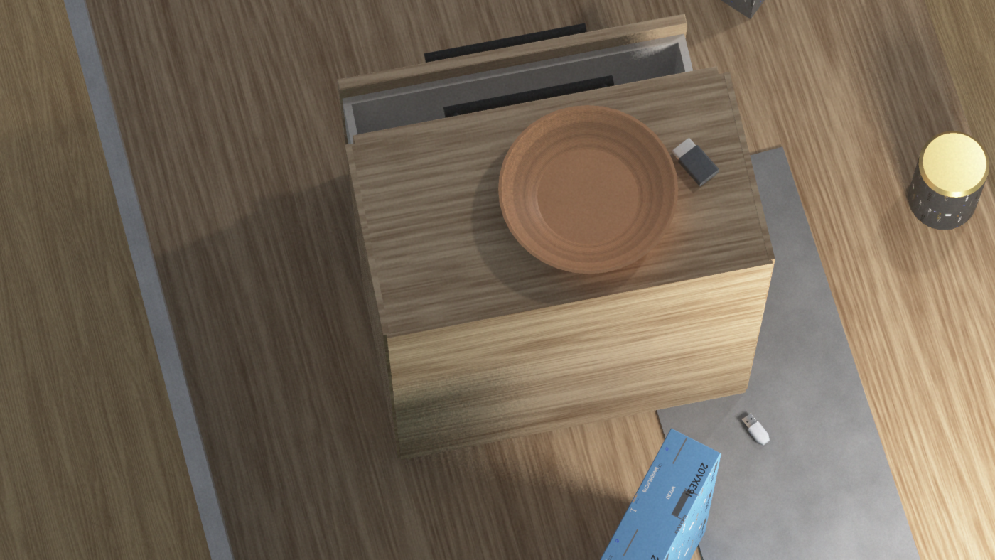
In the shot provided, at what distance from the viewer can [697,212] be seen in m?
3.244

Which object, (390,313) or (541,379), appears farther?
(541,379)

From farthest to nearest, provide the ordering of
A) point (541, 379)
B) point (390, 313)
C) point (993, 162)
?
point (993, 162)
point (541, 379)
point (390, 313)

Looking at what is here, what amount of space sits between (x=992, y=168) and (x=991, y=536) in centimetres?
99.7

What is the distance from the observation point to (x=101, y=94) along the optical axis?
11.635ft

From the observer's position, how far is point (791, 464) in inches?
141.43

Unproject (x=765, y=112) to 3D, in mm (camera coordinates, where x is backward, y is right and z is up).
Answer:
(-3724, 290, 182)

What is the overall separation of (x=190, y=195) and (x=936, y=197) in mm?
797

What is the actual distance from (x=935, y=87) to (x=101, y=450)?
123.1cm

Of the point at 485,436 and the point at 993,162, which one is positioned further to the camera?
the point at 993,162

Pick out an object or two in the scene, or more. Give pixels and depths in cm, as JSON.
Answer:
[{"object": "can", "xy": [948, 180], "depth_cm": 358.0}]

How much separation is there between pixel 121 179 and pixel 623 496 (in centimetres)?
61.6

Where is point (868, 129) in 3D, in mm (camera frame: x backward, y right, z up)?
(-3717, 402, 163)

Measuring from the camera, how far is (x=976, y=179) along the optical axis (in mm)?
3580

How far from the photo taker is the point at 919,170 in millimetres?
3589

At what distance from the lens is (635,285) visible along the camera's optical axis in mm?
3221

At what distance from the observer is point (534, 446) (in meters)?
3.603

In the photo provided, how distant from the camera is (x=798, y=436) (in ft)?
11.818
